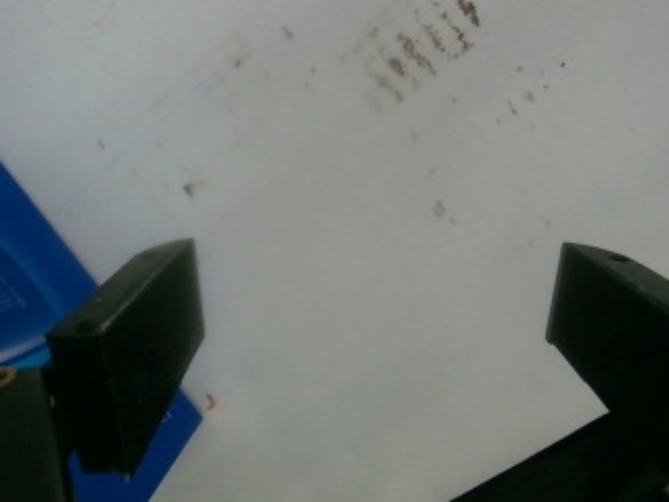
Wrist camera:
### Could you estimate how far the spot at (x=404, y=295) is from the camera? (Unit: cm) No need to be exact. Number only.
27

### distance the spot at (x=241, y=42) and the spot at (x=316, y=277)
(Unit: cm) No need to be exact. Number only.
14

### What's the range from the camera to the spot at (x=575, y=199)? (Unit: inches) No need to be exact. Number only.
10

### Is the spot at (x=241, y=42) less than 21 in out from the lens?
yes

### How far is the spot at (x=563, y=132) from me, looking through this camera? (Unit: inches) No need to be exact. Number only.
10

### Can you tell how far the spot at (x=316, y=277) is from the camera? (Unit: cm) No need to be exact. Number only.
27

